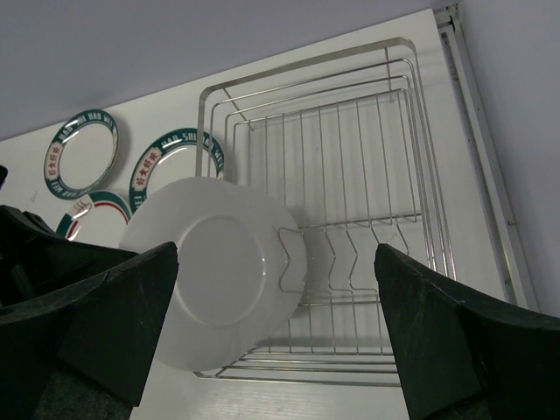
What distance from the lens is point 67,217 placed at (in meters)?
0.672

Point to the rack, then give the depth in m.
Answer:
[367, 157], 0.507 m

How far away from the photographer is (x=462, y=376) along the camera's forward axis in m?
0.074

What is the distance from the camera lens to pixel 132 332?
0.108 m

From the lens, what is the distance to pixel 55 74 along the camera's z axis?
64.2 centimetres

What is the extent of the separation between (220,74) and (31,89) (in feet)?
1.265

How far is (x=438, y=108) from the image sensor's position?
1.607ft

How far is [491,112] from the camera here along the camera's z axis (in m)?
0.472

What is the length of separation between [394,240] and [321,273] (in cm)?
11.0

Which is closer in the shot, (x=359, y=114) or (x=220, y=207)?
(x=220, y=207)

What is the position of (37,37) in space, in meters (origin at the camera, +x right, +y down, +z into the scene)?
(-0.413, -0.283, 0.562)

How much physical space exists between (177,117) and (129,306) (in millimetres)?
612

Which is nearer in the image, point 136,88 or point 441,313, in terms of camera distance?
point 441,313

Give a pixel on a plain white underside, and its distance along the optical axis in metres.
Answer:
(214, 267), 0.342 metres

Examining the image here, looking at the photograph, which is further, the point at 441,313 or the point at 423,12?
the point at 423,12

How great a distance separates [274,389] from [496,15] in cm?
56.3

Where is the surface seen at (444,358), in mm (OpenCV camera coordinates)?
(38, 37, 83)

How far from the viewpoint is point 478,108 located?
0.490 m

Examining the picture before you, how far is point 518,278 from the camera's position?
1.362 ft
